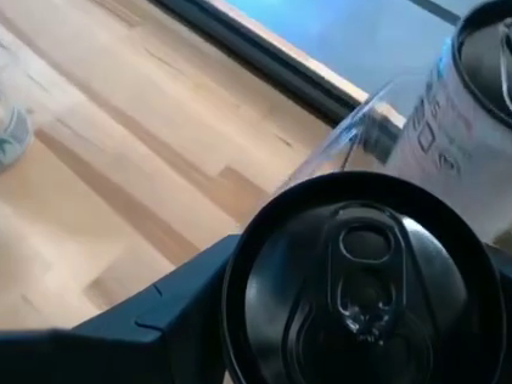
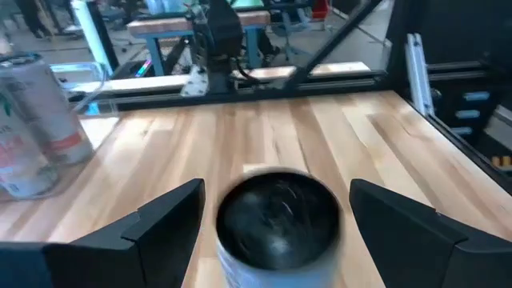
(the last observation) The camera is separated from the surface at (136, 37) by 144.6 cm.
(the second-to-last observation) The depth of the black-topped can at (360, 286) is 7.4 cm.
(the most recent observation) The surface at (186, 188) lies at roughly 9.3 cm from the camera.
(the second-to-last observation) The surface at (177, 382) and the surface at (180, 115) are 24.4 cm apart.
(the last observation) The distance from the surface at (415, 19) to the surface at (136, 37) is 143.1 cm.
